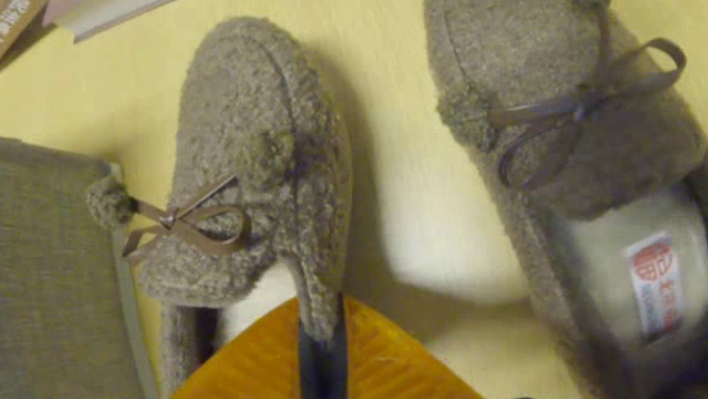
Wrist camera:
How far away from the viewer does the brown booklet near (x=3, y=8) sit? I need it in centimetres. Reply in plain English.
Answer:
The brown booklet near (x=3, y=8) is at a depth of 25.1 cm.
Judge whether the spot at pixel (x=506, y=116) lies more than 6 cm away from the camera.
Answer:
Yes
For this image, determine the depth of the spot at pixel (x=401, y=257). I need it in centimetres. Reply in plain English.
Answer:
The estimated depth of the spot at pixel (x=401, y=257) from the camera is 19.4 cm.
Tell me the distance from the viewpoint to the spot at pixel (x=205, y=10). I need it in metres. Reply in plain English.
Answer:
Measured from the camera, the spot at pixel (x=205, y=10) is 0.254 m away.
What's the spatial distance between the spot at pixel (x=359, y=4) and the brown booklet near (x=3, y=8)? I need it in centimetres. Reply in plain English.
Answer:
The brown booklet near (x=3, y=8) lies at a distance from the spot at pixel (x=359, y=4) of about 33.9 cm.
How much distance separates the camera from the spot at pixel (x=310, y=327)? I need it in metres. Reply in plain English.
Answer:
Seen from the camera, the spot at pixel (x=310, y=327) lies at a depth of 0.126 m.
